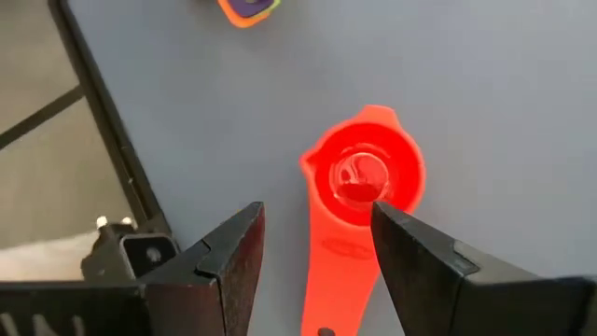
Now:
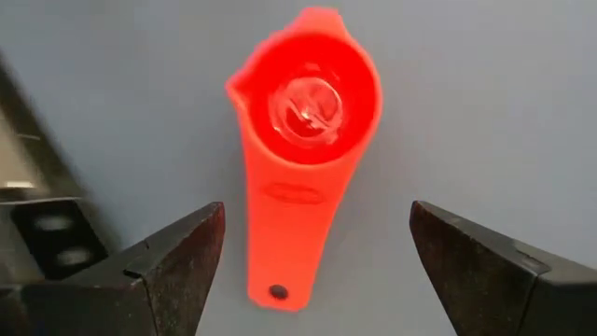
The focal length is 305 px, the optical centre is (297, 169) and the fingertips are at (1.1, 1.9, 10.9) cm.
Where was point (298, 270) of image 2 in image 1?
[345, 316]
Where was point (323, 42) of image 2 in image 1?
[378, 130]
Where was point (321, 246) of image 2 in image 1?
[368, 299]
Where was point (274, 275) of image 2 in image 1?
[324, 319]
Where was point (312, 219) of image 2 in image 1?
[360, 273]
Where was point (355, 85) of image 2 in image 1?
[403, 164]
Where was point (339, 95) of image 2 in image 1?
[392, 171]
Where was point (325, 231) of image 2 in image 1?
[370, 284]
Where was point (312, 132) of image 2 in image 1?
[368, 199]
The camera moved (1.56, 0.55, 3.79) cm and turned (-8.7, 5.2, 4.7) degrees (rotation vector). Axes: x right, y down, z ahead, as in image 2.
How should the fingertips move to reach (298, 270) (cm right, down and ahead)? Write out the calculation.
Same point in image 1: (345, 316)
Lens distortion: small
Corrected for the turn = (345, 316) rotated by (8.7, -5.2, -4.7) degrees = (324, 258)
Disparity in x = 324 - 298 = 26 px
Pixels from centre = 324 - 297 = 27 px
Depth = (focal length × move right - pixels from centre × move ahead) / disparity = (305 × 1.56 - 27 × 3.79) / 26 = (475.8 - 102.33) / 26 = 373.47 / 26 = 14.4 cm
Right of the camera = (x - centre x) × depth / focal length = (298 - 297) × 14.4 / 305 = 0.0 cm
Down from the camera = (y - centre y) × depth / focal length = (270 - 169) × 14.4 / 305 = 4.8 cm
From the fingertips = (right, down, depth) - fingertips = (0.0, 4.8, 14.4) - (1.1, 1.9, 10.9) = (-1.1, 2.9, 3.5) cm
If I closed now, would that point be between the fingertips? no
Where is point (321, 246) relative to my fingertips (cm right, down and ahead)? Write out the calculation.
Same point in image 1: (368, 299)
Lens distortion: small
Corrected for the turn = (368, 299) rotated by (8.7, -5.2, -4.7) degrees = (344, 241)
Disparity in x = 344 - 321 = 23 px
Pixels from centre = 344 - 297 = 47 px
Depth = (focal length × move right - pixels from centre × move ahead) / disparity = (305 × 1.56 - 47 × 3.79) / 23 = (475.8 - 178.13) / 23 = 297.67 / 23 = 12.9 cm
Right of the camera = (x - centre x) × depth / focal length = (321 - 297) × 12.9 / 305 = 1.0 cm
Down from the camera = (y - centre y) × depth / focal length = (246 - 169) × 12.9 / 305 = 3.3 cm
From the fingertips = (right, down, depth) - fingertips = (1.0, 3.3, 12.9) - (1.1, 1.9, 10.9) = (-0.1, 1.4, 2.0) cm
If I closed now, would that point be between the fingertips? no
